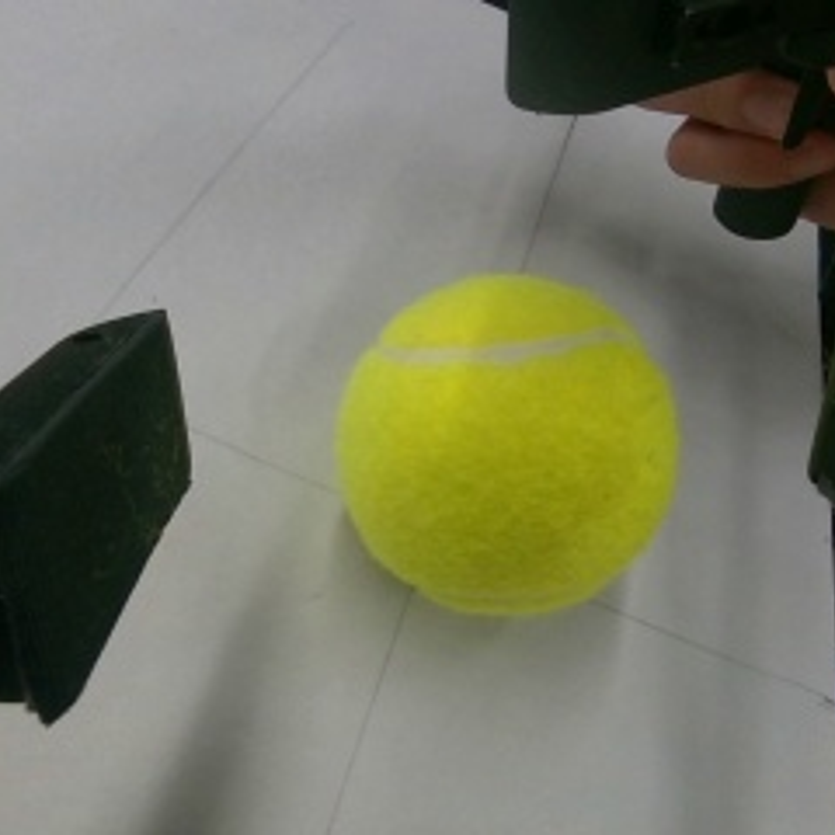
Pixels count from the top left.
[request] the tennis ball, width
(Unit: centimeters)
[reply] 6.1 centimetres
